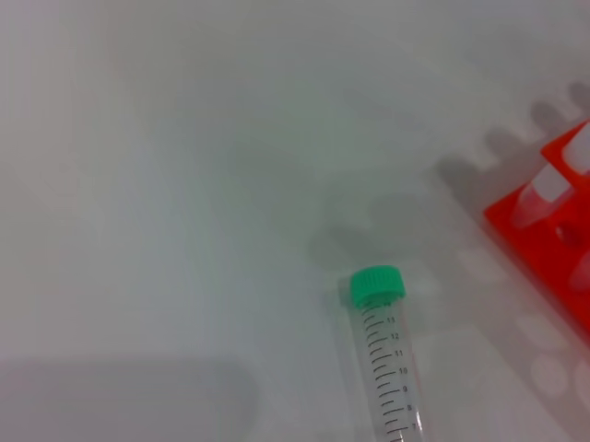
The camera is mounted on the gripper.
### What gripper opening do I need for the green cap located at x=375, y=285? Reply in plain English.
Around 0.020 m, I'd say.

